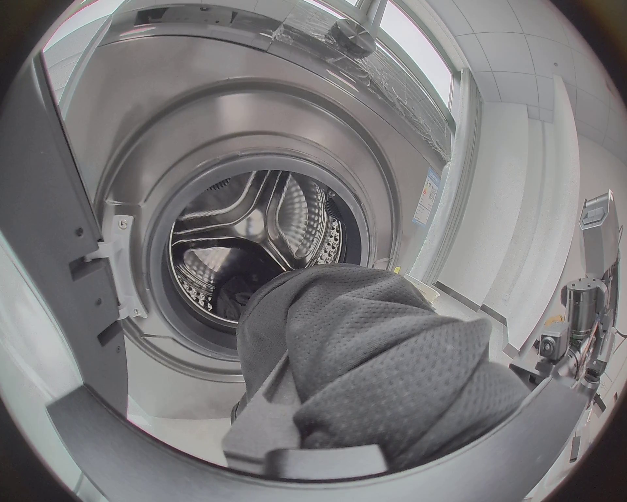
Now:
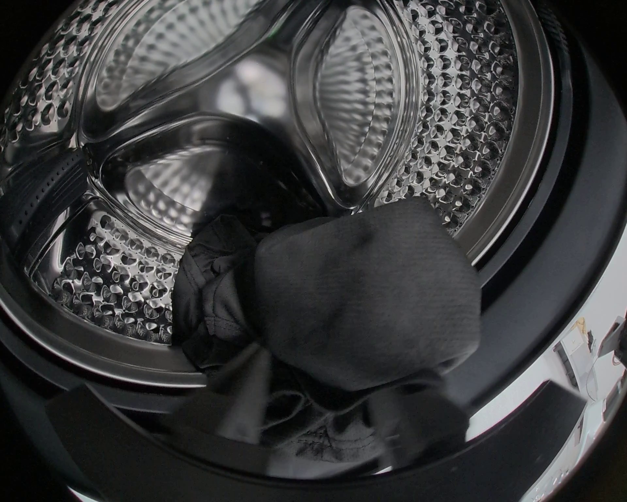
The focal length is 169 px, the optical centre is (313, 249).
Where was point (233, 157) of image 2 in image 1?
[240, 250]
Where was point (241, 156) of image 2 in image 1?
[243, 250]
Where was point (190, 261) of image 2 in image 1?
[223, 295]
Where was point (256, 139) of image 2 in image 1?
[250, 244]
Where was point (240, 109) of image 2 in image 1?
[244, 233]
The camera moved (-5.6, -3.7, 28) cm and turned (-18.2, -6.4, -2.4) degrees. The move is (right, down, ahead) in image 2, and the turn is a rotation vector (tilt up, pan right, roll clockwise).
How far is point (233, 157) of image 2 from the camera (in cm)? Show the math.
Match in image 1: (240, 250)
Lens distortion: too large to triangulate
Estimated depth ≈ 19.0 cm
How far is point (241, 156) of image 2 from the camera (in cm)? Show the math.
Match in image 1: (243, 250)
Lens distortion: too large to triangulate
Estimated depth ≈ 19.2 cm
